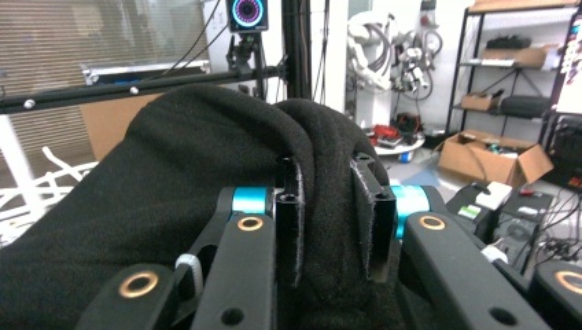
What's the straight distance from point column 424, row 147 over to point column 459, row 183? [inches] About 29.8 in.
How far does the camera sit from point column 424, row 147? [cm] Point column 424, row 147 sits about 292.3 cm away.
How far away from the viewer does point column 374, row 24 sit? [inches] About 97.3 in.
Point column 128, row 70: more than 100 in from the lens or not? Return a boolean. false
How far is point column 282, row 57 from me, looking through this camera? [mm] I'd estimate 1153 mm.
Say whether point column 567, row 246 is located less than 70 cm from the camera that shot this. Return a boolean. false
